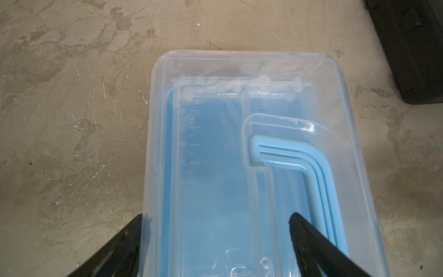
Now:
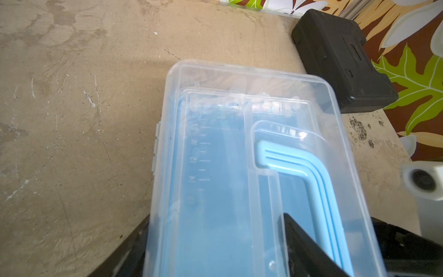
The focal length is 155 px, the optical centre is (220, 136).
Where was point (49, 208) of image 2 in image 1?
[118, 188]
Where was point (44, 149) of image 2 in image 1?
[113, 140]
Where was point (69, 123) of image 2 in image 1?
[129, 119]
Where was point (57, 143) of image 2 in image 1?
[122, 135]
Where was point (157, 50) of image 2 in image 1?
[199, 42]
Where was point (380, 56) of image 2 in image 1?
out of view
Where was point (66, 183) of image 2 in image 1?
[128, 169]
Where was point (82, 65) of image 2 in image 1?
[137, 66]
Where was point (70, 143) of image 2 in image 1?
[130, 136]
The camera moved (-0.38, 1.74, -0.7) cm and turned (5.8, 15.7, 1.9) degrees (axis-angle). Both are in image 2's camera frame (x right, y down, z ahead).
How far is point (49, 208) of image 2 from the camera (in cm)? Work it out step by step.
In image 1: (118, 188)
Lens distortion: small
With the camera's turn undone = (118, 188) rotated by (-5.8, -15.7, -1.9) degrees = (36, 229)
Shift in y = 229 − 208 = 21 px
Pixels from centre = 229 − 136 = 93 px
Depth = (focal length × move down − pixels from centre × move ahead) / shift = (155 × 1.74 − 93 × (-0.7)) / 21 = (269.7 − (-65.1)) / 21 = 334.8 / 21 = 15.9 cm
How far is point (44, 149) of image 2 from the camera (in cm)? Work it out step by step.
In image 1: (113, 140)
Lens distortion: small
With the camera's turn undone = (113, 140) rotated by (-5.8, -15.7, -1.9) degrees = (32, 165)
Shift in y = 165 − 149 = 16 px
Pixels from centre = 165 − 136 = 29 px
Depth = (focal length × move down − pixels from centre × move ahead) / shift = (155 × 1.74 − 29 × (-0.7)) / 16 = (269.7 − (-20.3)) / 16 = 290 / 16 = 18.1 cm
